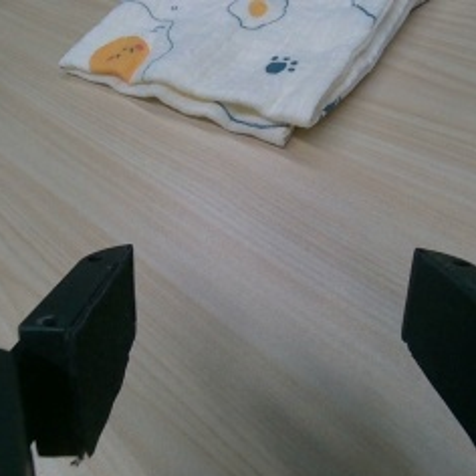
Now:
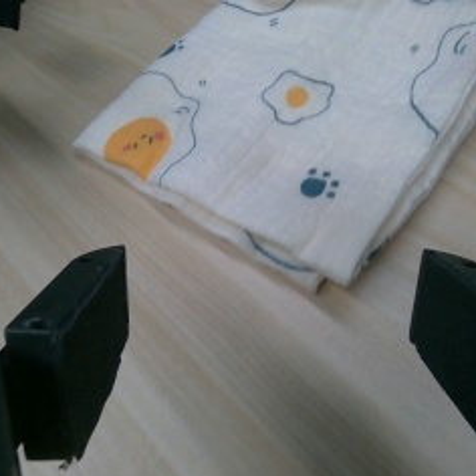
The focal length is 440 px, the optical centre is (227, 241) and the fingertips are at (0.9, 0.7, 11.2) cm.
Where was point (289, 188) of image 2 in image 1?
[255, 70]
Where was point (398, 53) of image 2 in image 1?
out of view
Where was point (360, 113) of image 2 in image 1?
[311, 16]
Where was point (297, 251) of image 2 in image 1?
[266, 108]
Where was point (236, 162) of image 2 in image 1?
[210, 55]
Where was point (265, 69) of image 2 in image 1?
out of view
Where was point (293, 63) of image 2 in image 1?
out of view
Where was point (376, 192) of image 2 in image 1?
[328, 63]
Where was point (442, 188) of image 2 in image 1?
[382, 68]
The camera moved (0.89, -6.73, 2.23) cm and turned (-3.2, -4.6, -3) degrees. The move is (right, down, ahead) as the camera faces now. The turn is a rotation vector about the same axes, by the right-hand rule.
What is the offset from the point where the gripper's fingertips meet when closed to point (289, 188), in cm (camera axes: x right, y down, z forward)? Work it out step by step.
In image 1: (255, 70)
Lens distortion: small
With the camera's turn undone = (255, 70) rotated by (3.2, 4.6, 3) degrees = (302, 42)
Parallax in y = 42 - 188 = -146 px
Pixels from centre = 42 - 241 = -199 px
Depth = (focal length × move down - pixels from centre × move ahead) / parallax = (440 × (-6.73) - (-199) × 2.23) / (-146) = (-2961.2 - (-443.77)) / (-146) = -2517.43 / (-146) = 17.2 cm
Right of the camera = (x - centre x) × depth / focal length = (289 - 227) × 17.2 / 440 = 2.4 cm
Down from the camera = (y - centre y) × depth / focal length = (188 - 241) × 17.2 / 440 = -2.1 cm
From the fingertips = (right, down, depth) - fingertips = (2.4, -2.1, 17.2) - (0.9, 0.7, 11.2) = (1.5, -2.8, 6.0) cm
Would the fingertips close on that exact spot? no
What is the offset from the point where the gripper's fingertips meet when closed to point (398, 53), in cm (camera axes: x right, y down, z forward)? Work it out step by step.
In image 1: out of view, so can't triangulate
Estimated depth ≈ 19.4 cm
Right of the camera = (x - centre x) × depth / focal length = (398 - 227) × 19.4 / 440 = 7.5 cm
Down from the camera = (y - centre y) × depth / focal length = (53 - 241) × 19.4 / 440 = -8.3 cm
From the fingertips = (right, down, depth) - fingertips = (7.5, -8.3, 19.4) - (0.9, 0.7, 11.2) = (6.6, -9.0, 8.2) cm
Would the fingertips close on that exact spot? no
